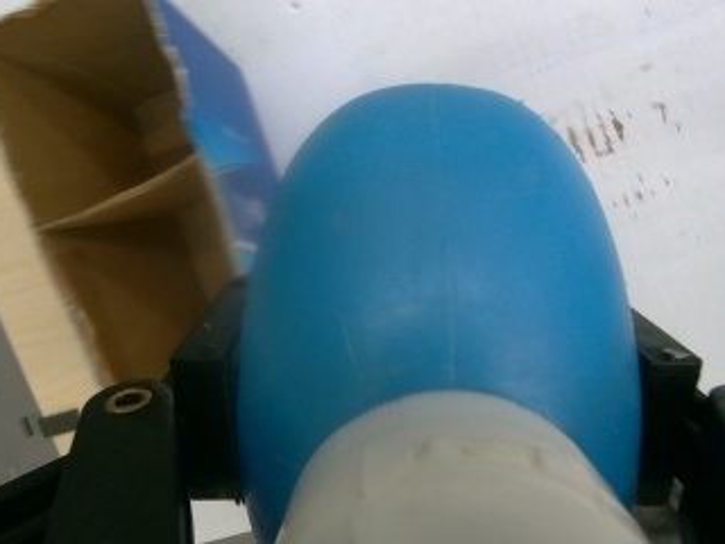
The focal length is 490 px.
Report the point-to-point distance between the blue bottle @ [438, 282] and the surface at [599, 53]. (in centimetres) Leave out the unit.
38.5
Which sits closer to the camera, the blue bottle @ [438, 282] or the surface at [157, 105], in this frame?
blue bottle @ [438, 282]
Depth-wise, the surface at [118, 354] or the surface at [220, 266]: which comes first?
surface at [118, 354]
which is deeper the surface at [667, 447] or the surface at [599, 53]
surface at [599, 53]
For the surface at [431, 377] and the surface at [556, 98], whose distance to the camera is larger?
surface at [556, 98]
